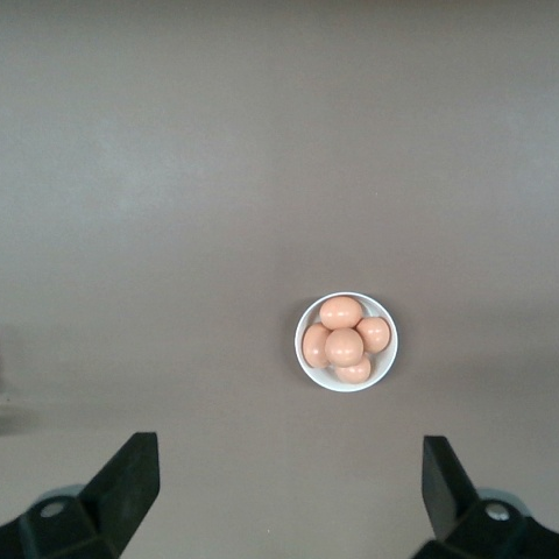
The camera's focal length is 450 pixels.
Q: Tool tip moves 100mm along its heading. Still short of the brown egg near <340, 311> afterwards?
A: Yes
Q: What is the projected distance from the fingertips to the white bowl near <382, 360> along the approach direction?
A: 361mm
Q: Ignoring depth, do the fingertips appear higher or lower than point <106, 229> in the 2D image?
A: Lower
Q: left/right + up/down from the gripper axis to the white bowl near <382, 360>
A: Right by 83mm, down by 76mm
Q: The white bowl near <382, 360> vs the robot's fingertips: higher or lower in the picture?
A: Higher
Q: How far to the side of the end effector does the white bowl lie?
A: Right by 83mm
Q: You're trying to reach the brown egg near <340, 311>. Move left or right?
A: Right
